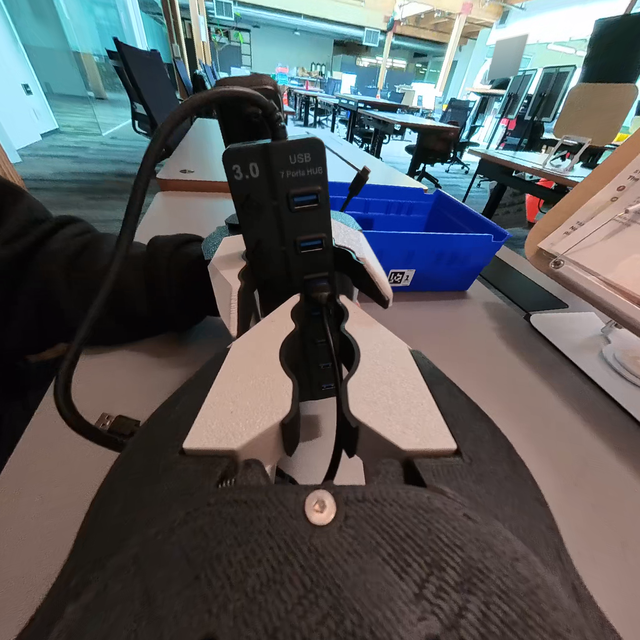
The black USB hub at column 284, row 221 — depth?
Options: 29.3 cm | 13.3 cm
13.3 cm
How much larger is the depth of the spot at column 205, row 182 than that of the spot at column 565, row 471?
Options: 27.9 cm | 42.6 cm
42.6 cm
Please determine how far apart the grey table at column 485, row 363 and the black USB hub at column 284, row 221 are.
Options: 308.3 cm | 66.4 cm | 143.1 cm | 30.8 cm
30.8 cm
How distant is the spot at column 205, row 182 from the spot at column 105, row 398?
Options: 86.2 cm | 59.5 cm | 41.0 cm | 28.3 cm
59.5 cm
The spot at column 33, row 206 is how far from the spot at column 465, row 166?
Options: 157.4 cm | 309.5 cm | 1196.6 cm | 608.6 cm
608.6 cm
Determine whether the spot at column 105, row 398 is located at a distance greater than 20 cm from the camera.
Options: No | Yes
Yes
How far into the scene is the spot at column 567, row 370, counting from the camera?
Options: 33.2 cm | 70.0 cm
33.2 cm
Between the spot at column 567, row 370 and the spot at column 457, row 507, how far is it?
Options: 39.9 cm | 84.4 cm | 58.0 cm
39.9 cm
